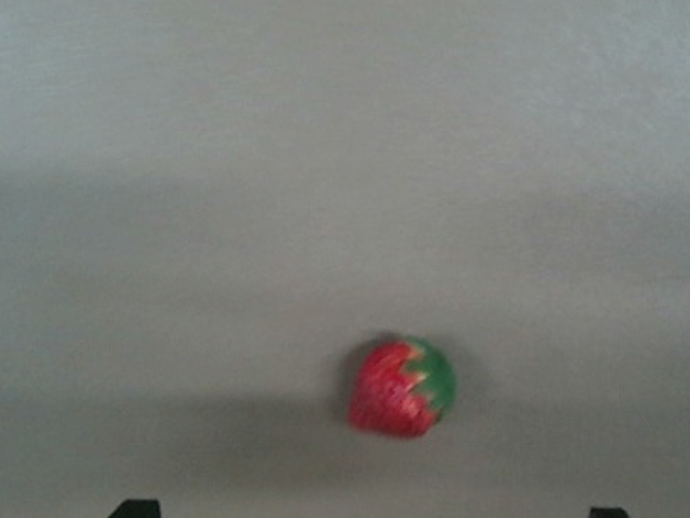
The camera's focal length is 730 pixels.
i need the depth for the point at (165, 83)
A rough figure will do.
24cm or so.
what depth is the point at (687, 199) at
A rough figure will do.
Its depth is about 24cm.
What distance is the point at (182, 515) from the camera at? A rough figure will do.
I'd say 26cm.
